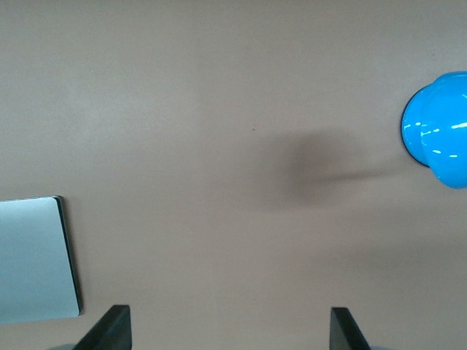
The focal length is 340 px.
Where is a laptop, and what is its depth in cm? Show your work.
Position in the image: (24, 277)
Endpoints: (16, 200), (27, 320)
Size in the image = sqrt((27 - 16)**2 + (320 - 200)**2) = 121 px
Real size ~ 20.9 cm
Distance = focal length * real size / size in the image = 340 * 20.9 / 121 = 58.7 cm
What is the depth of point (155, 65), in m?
0.538
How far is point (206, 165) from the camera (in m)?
0.560
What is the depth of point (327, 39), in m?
0.536
